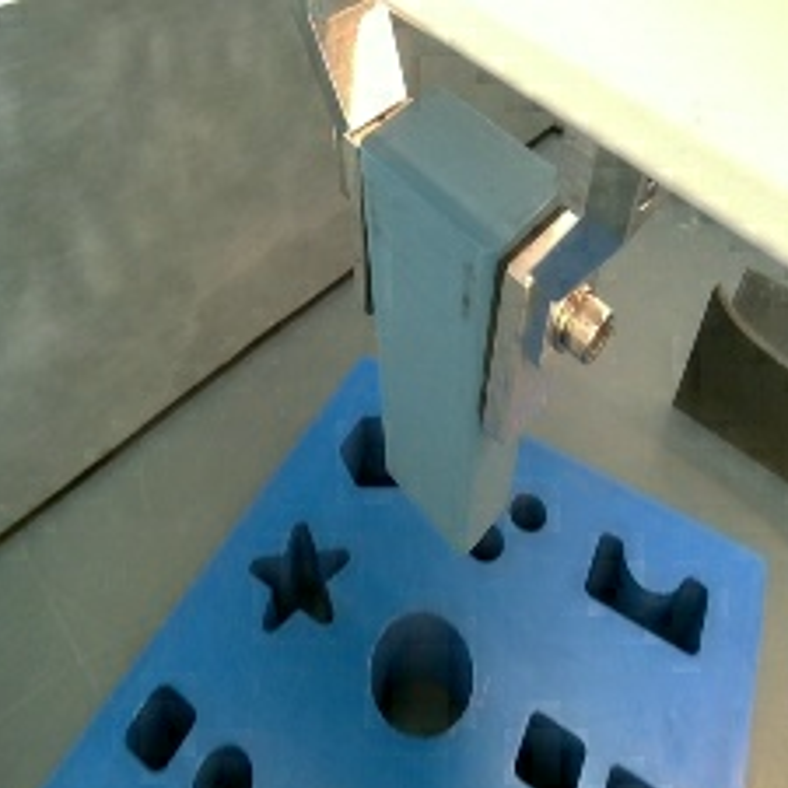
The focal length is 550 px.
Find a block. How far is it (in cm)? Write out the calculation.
Pixel: (548, 709)
Opposite edges: (162, 628), (758, 628)
Size in pixels = 758 − 162 = 596 px
Physical size ≈ 26.1 cm
Depth = focal length × physical size / size in pixels = 550 × 26.1 / 596 = 24.1 cm
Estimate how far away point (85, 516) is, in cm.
33.3
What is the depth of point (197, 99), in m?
0.393
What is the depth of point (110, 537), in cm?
32.4
